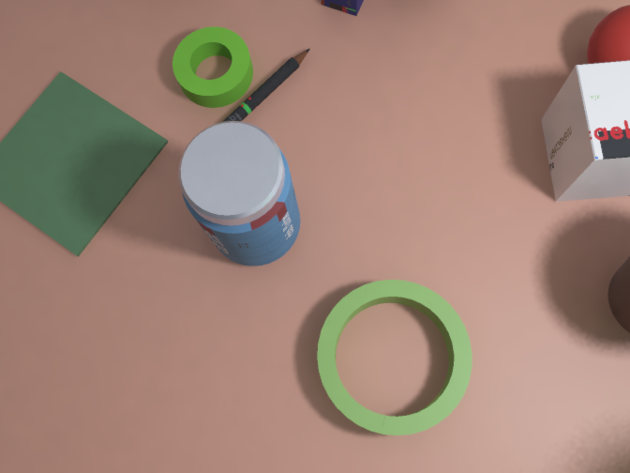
The estimated depth of the spot at (346, 218) from the camera is 47 centimetres.
In this image, the depth of the spot at (292, 165) is roughly 48 centimetres.
Measured from the camera, the spot at (168, 429) is 43 centimetres away.
The actual distance between the spot at (168, 429) and the spot at (268, 262) is close to 13 centimetres.
In camera coordinates, the tile at (69, 162) has a depth of 49 centimetres.
Between the spot at (285, 185) and the spot at (195, 132), the one lying at greater depth is the spot at (195, 132).
The camera sees the spot at (268, 262) at a depth of 45 centimetres.
The distance from the camera to the spot at (250, 62) is 49 centimetres.
